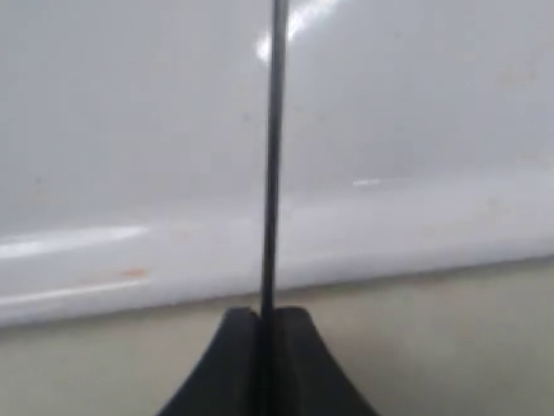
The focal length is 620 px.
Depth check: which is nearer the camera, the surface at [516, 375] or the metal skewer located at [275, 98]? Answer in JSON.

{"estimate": "metal skewer located at [275, 98]"}

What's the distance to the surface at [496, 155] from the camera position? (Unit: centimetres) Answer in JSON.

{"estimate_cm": 14.8}

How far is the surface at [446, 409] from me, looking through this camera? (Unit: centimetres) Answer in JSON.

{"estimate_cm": 17.3}

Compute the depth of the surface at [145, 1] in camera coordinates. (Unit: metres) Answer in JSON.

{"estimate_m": 0.126}

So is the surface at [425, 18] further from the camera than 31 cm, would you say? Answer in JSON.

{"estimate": false}

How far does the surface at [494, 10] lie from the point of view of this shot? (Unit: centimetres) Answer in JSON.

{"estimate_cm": 13.5}

